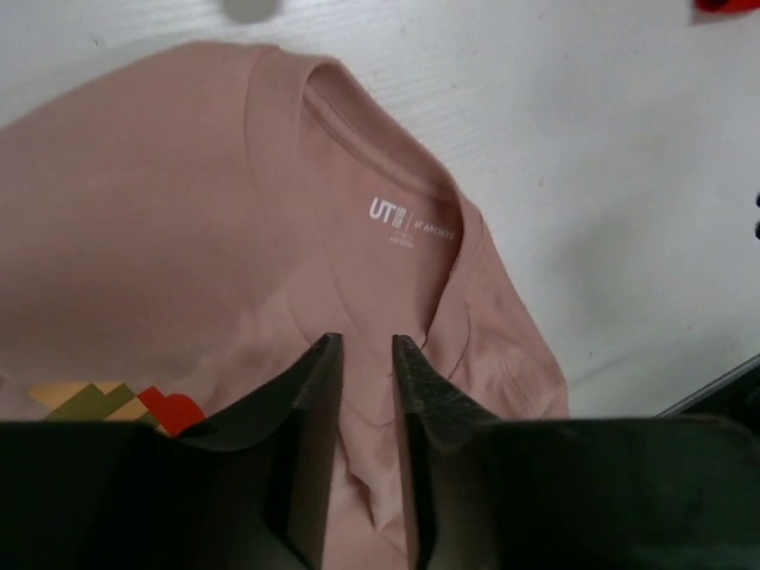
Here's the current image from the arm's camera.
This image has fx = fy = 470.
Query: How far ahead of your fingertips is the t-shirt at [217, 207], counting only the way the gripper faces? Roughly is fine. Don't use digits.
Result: Five centimetres
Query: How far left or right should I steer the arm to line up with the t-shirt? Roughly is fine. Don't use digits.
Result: Left six centimetres
